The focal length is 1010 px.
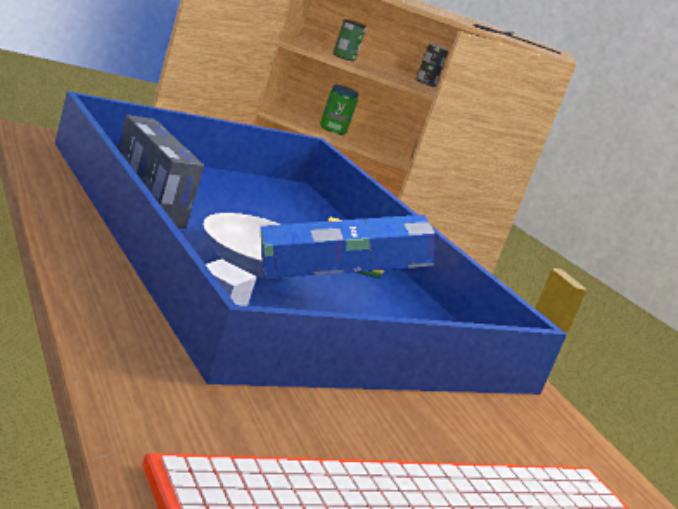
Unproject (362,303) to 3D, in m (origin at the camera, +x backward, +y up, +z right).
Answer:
(-1.169, -0.057, 0.027)

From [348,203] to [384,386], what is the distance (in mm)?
503

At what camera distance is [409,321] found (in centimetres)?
96.8

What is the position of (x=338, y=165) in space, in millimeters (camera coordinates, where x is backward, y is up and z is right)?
(-1481, 131, -1)

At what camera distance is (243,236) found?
3.956 feet

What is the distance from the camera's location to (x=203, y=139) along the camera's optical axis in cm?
144.1

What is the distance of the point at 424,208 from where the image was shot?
2765 millimetres

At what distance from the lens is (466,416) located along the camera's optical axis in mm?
997

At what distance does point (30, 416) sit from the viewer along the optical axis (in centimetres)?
238.6

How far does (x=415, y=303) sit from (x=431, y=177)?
1535 millimetres

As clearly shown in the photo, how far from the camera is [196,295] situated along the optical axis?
92.3 centimetres

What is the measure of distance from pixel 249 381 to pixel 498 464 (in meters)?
0.234

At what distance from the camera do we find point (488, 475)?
0.867m

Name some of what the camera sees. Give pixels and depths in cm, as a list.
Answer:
- box [161, 165]: 117.1 cm
